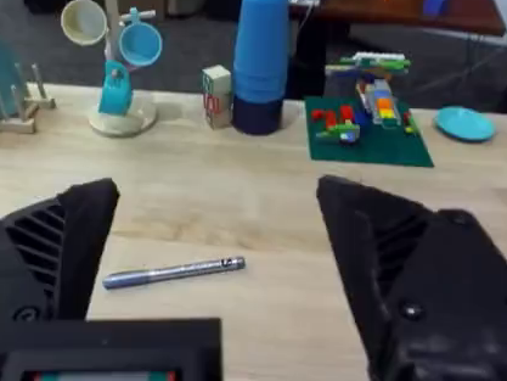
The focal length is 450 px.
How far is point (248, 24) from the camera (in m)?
0.557
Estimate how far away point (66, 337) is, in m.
0.095
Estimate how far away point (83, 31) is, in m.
0.567
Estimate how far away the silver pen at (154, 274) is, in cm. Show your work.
True span ≈ 14.1 cm
Opposite edges: (102, 282), (244, 262)
Span in the image = √((244 - 102)² + (282 - 262)²) = 143 px
Depth = focal length × true span / span in the image = 450 × 14.1 / 143 = 44.4 cm
